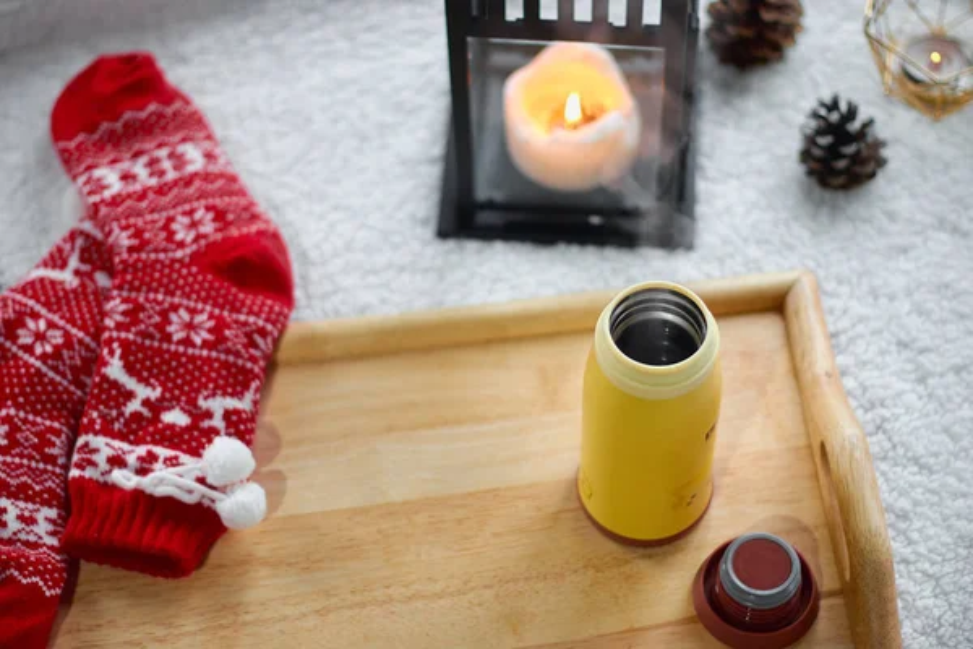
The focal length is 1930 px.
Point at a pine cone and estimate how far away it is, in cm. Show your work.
Location: (840, 146)
Opposite edges: (818, 101), (860, 184)
Apparent span = sqrt((860 - 818)^2 + (184 - 101)^2) = 93 px
True span ≈ 5.9 cm
Distance = focal length * true span / apparent span = 1930 * 5.9 / 93 = 122.4 cm
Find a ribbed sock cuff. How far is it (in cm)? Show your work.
Location: (138, 529)
Opposite edges: (70, 518), (214, 542)
Apparent span = sqrt((214 - 70)^2 + (542 - 518)^2) = 146 px
True span ≈ 7.9 cm
Distance = focal length * true span / apparent span = 1930 * 7.9 / 146 = 104.4 cm
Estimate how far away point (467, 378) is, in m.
1.098
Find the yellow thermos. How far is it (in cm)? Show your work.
Location: (649, 416)
Opposite edges: (639, 542), (662, 283)
Apparent span = sqrt((662 - 639)^2 + (542 - 283)^2) = 260 px
True span ≈ 13.0 cm
Distance = focal length * true span / apparent span = 1930 * 13.0 / 260 = 96.5 cm
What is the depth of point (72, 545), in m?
1.038
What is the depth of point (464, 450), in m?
1.072
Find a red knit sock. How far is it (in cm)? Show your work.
Location: (169, 322)
Opposite edges: (145, 54), (179, 575)
Apparent span = sqrt((179 - 145)^2 + (575 - 54)^2) = 522 px
True span ≈ 29.7 cm
Distance = focal length * true span / apparent span = 1930 * 29.7 / 522 = 109.8 cm
